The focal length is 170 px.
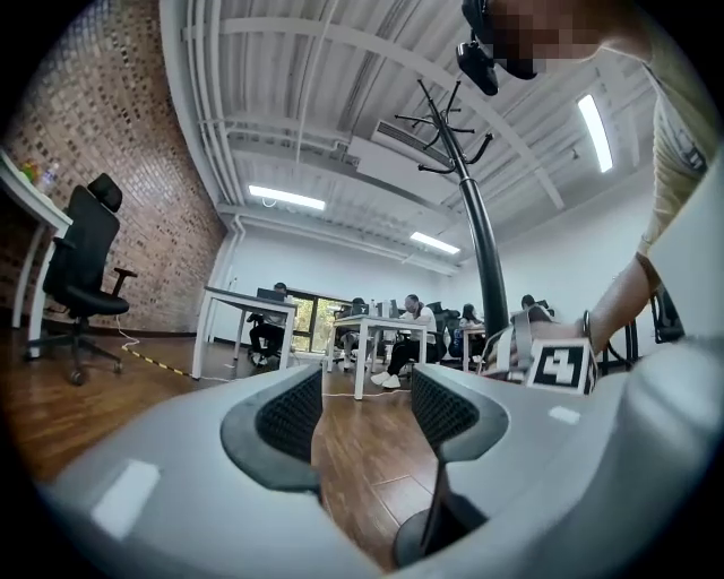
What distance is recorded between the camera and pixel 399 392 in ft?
5.073

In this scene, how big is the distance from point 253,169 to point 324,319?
3.293 meters

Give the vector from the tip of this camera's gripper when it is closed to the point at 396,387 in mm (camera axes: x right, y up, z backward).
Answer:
(351, -1089, -1618)

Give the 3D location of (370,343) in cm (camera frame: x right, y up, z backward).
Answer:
(9.4, -89.5, -255.6)

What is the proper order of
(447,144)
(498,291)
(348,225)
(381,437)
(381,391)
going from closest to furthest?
(498,291) → (447,144) → (381,437) → (381,391) → (348,225)

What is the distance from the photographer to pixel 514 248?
2806 mm

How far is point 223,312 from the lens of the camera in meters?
2.760

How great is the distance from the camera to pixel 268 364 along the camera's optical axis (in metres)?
2.000

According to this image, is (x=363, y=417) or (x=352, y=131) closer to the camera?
(x=363, y=417)

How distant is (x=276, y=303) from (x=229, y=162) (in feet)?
7.558

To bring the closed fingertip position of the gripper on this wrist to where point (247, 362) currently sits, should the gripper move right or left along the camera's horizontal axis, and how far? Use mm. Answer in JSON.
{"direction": "left", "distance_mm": 1536}

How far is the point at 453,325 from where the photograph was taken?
9.256 feet

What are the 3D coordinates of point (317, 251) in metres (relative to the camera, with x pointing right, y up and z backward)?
(-1.104, 0.795, -3.887)

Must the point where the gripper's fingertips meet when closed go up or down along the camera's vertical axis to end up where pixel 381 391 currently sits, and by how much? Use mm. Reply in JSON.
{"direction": "down", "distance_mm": 1031}

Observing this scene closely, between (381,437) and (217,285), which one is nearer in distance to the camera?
(381,437)

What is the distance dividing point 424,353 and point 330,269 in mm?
2874

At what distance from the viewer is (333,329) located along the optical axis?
2.474 metres

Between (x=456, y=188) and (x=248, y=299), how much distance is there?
2.870 meters

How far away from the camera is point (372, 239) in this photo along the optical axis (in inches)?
155.55

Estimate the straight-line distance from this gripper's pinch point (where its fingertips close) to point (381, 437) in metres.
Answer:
0.997

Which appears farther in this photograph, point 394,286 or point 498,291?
point 394,286

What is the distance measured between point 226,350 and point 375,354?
8.031ft

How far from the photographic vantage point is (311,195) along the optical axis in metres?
2.969

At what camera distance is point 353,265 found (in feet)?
13.591

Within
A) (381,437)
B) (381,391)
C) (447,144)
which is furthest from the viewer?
(381,391)

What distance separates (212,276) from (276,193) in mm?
2250

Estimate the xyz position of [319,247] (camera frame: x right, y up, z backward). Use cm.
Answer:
(-106.2, 91.2, -392.6)
